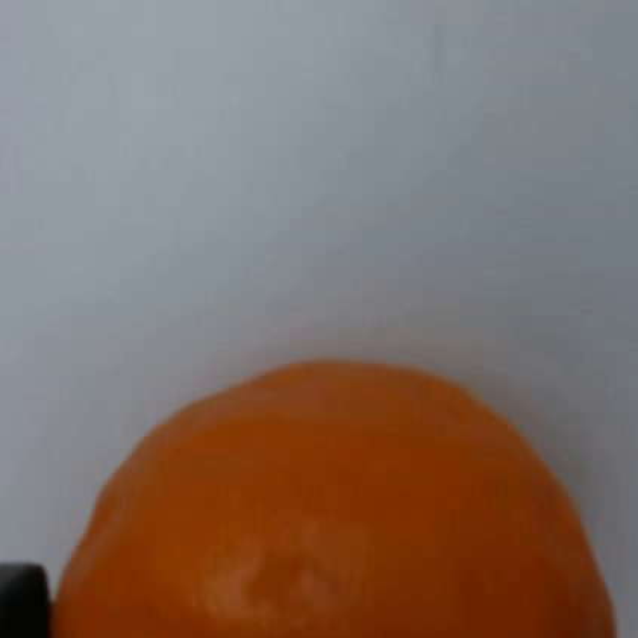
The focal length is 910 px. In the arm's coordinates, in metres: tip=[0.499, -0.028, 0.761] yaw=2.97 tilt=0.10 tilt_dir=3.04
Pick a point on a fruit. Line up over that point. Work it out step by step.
Fruit: at (334, 546)
Spot straight below the gripper: (420, 604)
Gap right in the image: about -0.011 m
Gap up in the image: about 0.018 m
Image right, in the arm's axes = (cos(yaw), sin(yaw)) = (cos(2.97), sin(2.97)) = (-0.985, 0.171)
Image up, in the arm's axes = (-sin(yaw), cos(yaw)) = (-0.171, -0.985)
Move = gap right * image right + gap up * image up = -0.011 * (-0.985, 0.171) + 0.018 * (-0.171, -0.985) = (0.008, -0.020) m
Goal = tip + move = (0.499, -0.028) + (0.008, -0.020) = (0.507, -0.048) m
Distance to move = sqrt(0.008^2 + (-0.020)^2) = 0.022 m
Lined up already (within 0.02 m)? 0.022 >= 0.02, so no
